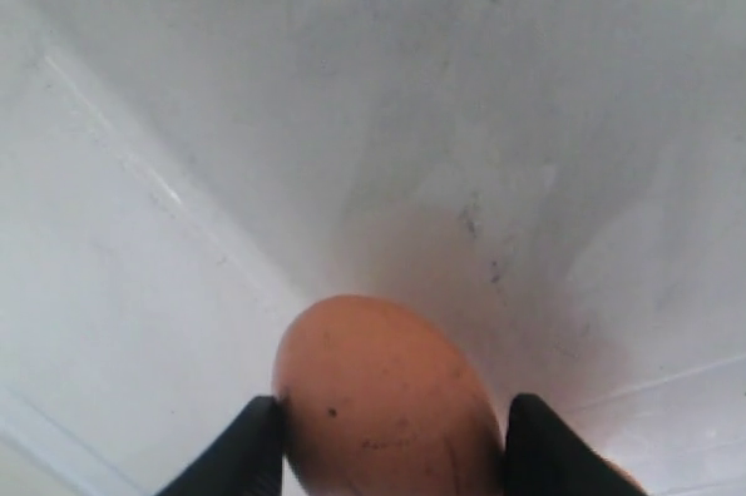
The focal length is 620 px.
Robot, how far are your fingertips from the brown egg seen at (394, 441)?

0.5 in.

